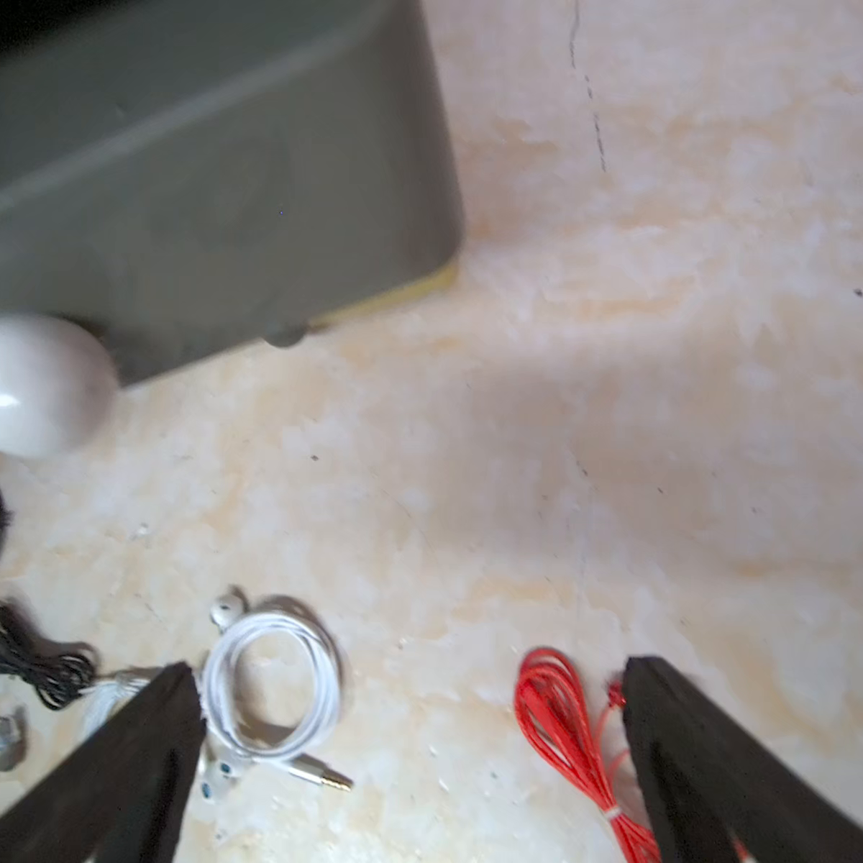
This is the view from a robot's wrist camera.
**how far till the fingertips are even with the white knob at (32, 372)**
Approx. 1.0 inches

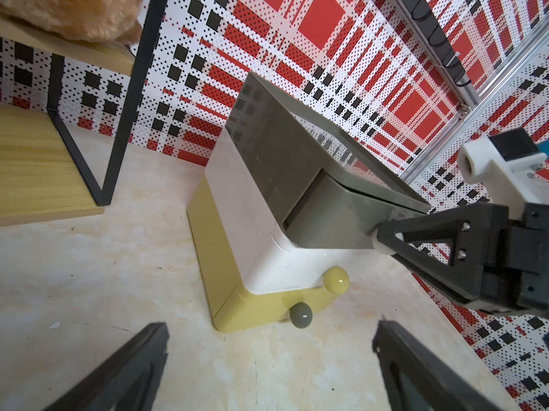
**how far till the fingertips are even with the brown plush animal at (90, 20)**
Approx. 4.6 inches

